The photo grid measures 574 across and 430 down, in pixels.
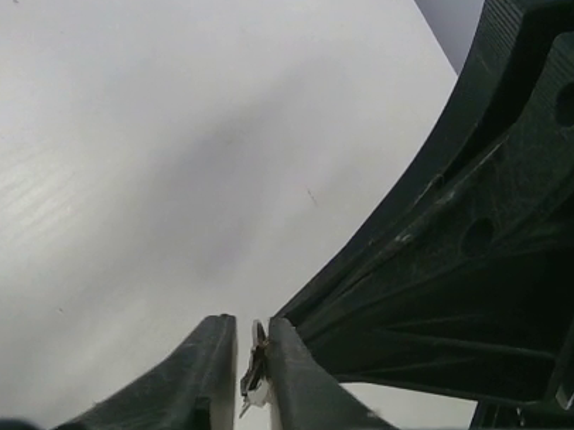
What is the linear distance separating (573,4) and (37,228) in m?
0.204

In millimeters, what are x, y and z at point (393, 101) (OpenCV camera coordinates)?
(89, -94, 475)

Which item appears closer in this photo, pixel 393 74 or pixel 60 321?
pixel 60 321

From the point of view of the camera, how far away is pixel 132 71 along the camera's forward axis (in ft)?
0.959

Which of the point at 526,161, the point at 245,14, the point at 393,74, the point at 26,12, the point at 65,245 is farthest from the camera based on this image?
the point at 393,74

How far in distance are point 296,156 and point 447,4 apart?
1.157 ft

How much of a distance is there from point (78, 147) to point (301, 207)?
145 mm

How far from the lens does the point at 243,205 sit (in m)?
0.317

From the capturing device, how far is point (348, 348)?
158 millimetres

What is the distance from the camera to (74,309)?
22.8cm

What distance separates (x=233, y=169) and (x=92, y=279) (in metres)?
0.113

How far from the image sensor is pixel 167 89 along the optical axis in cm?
30.6

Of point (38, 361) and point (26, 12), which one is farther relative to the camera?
point (26, 12)

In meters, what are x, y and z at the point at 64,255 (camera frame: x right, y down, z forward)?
(-0.096, 0.017, 0.234)

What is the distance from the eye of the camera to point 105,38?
287 mm

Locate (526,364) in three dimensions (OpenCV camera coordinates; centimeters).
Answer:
(6.6, 4.1, 15.2)

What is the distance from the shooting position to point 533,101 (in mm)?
112

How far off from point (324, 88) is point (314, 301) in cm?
27.5

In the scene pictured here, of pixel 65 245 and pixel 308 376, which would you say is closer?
pixel 308 376

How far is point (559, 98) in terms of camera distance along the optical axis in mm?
106

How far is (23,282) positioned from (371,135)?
289 millimetres

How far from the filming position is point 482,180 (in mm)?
125

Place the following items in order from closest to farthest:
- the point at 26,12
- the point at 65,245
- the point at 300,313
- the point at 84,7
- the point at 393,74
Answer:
1. the point at 300,313
2. the point at 65,245
3. the point at 26,12
4. the point at 84,7
5. the point at 393,74
